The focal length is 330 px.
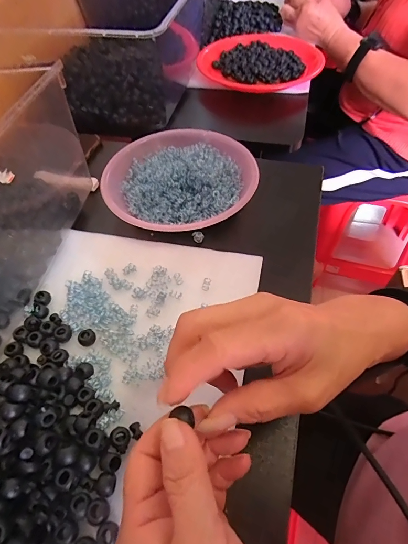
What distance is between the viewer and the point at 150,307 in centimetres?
32.6

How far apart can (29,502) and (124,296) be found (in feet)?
0.580

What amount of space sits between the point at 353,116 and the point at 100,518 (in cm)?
92.3

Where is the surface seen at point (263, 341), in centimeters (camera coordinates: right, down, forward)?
(3.1, 3.6, 17.1)

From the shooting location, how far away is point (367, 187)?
80.1cm

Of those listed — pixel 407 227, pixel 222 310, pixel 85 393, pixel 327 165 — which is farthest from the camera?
pixel 407 227

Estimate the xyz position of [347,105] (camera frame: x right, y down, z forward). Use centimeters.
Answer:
(34.3, -40.0, 78.8)

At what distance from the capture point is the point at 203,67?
624 millimetres

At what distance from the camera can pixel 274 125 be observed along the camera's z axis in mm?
570

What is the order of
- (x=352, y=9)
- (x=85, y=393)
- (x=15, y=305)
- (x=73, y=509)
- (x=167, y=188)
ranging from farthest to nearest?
(x=352, y=9), (x=167, y=188), (x=15, y=305), (x=85, y=393), (x=73, y=509)

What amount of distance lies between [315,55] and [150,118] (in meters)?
0.355

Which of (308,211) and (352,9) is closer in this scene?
(308,211)

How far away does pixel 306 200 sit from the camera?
471mm

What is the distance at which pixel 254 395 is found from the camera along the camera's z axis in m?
0.186

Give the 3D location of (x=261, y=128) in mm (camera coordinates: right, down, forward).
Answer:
(102, -252, 578)

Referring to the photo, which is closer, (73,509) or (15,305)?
(73,509)

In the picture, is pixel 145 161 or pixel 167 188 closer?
pixel 167 188

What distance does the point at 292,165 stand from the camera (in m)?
0.462

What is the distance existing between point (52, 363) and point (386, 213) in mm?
1417

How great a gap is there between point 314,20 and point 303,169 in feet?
1.403

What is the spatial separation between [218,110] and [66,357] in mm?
512

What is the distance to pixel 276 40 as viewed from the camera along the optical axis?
2.208ft

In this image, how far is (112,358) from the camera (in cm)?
29.8
